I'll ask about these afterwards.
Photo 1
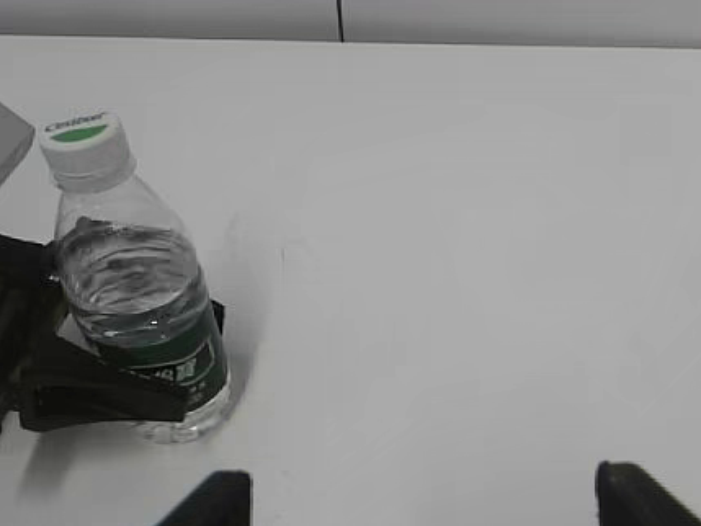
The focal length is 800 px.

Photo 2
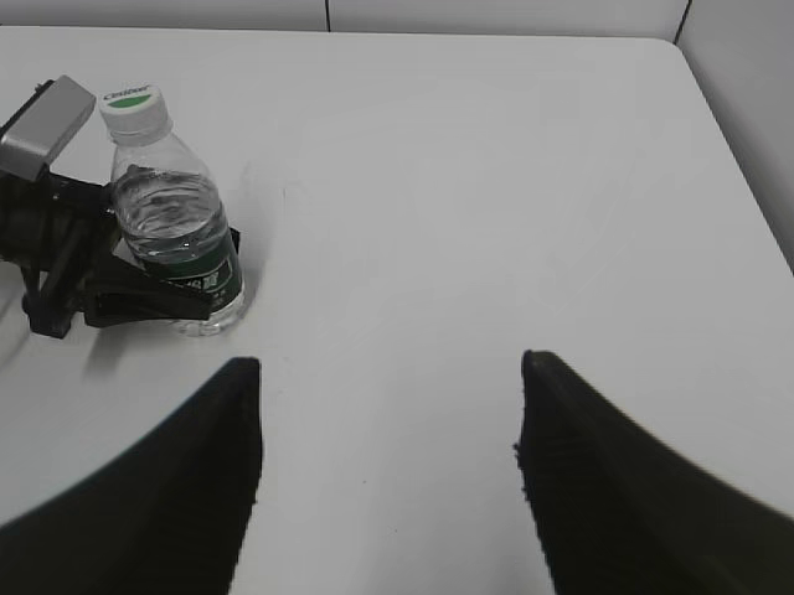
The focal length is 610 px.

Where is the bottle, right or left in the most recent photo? Left
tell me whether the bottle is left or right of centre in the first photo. Left
